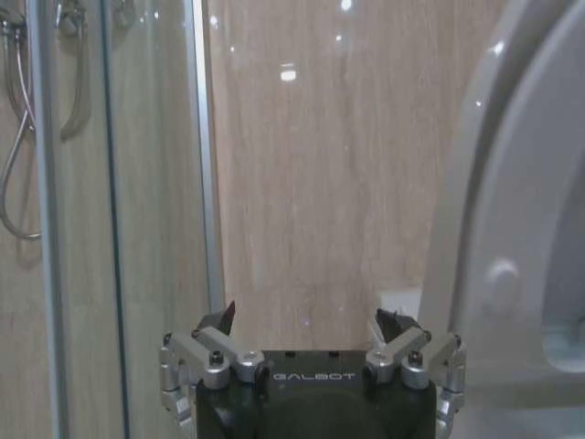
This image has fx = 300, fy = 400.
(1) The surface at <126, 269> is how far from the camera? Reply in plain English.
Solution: Maybe 36.9 cm.
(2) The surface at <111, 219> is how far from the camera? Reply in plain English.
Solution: Maybe 34.5 cm.
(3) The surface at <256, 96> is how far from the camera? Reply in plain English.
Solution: Maybe 73.4 cm.
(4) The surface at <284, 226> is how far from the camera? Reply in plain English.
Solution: Maybe 70.4 cm.
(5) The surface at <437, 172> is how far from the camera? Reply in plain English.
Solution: Maybe 69.7 cm.
